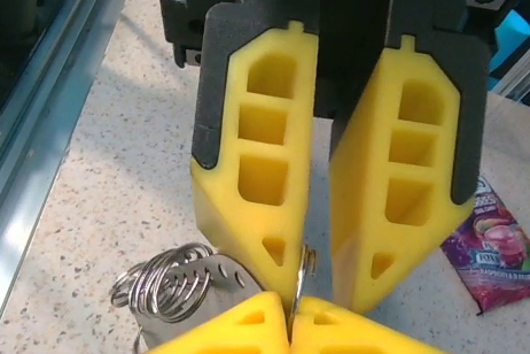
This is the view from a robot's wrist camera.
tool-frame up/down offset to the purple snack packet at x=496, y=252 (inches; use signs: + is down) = 8.1
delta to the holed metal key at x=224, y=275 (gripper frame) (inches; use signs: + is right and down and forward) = (-0.6, -0.1, 0.5)
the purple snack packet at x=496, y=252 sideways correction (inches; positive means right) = 8.0
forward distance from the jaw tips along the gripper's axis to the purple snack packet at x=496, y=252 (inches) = 11.0
